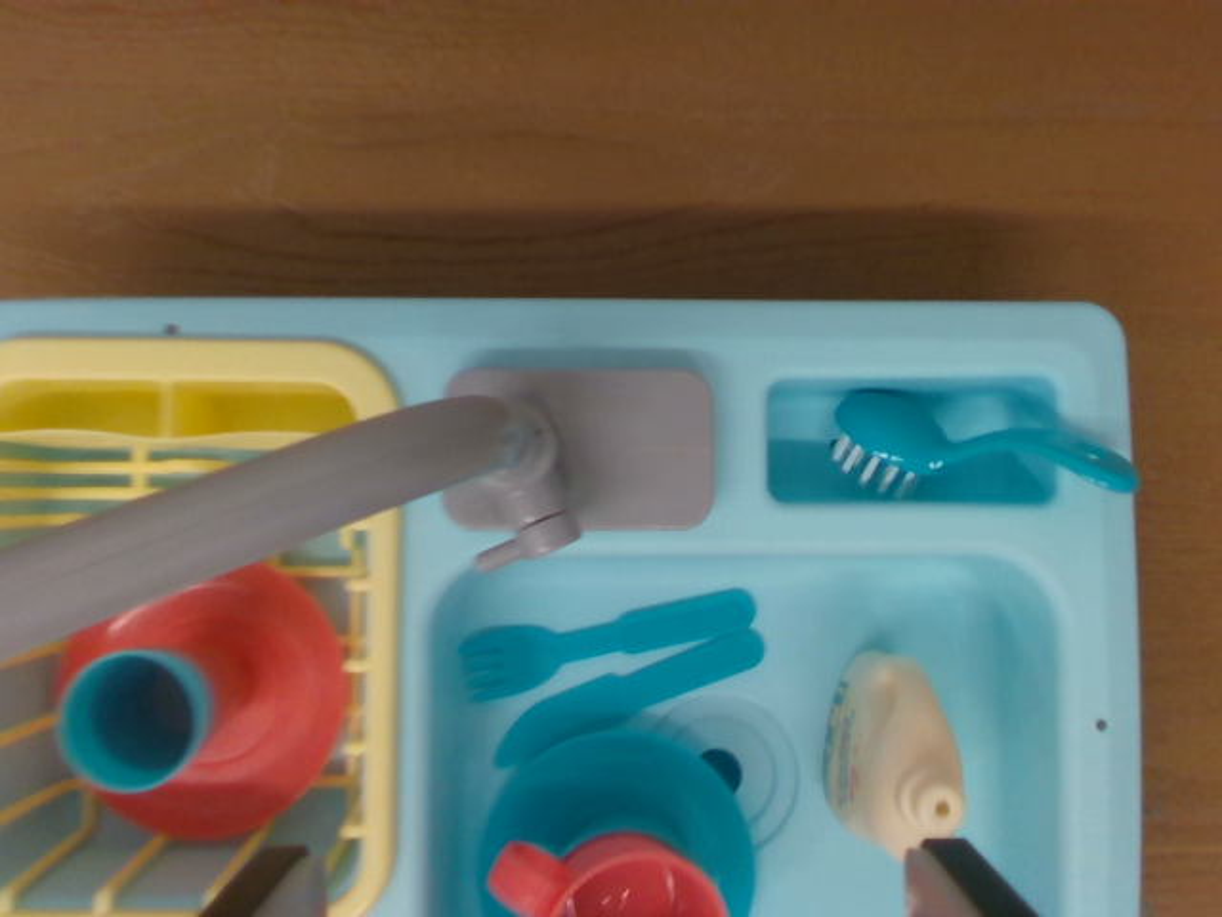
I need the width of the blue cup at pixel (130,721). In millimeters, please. The blue cup at pixel (130,721): about 44 millimetres.
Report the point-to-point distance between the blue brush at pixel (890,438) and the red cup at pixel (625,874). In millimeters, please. I get 168 millimetres.
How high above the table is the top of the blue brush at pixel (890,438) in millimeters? It reaches 126 millimetres.
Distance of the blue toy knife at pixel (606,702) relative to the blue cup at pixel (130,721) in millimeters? Looks like 159 millimetres.
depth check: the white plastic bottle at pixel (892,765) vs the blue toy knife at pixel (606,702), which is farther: The blue toy knife, by depth.
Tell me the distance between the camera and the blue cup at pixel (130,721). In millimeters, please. Approximately 374 millimetres.
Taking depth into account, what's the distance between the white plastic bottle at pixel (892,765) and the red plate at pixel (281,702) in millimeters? Just about 207 millimetres.
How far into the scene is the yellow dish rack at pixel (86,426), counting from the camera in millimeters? Roughly 381 millimetres from the viewpoint.
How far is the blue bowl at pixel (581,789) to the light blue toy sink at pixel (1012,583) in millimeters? Best guess: 165 millimetres.
